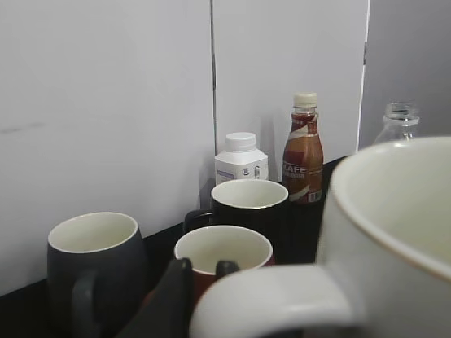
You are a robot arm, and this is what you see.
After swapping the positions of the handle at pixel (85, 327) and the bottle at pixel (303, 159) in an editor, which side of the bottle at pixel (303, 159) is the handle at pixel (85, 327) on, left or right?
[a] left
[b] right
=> b
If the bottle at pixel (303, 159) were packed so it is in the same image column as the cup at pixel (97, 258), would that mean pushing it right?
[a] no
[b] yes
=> a
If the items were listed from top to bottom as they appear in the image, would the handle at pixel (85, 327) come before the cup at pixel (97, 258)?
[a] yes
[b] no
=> b
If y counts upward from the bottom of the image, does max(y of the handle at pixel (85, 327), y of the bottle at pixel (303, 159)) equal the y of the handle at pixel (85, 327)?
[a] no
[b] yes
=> a
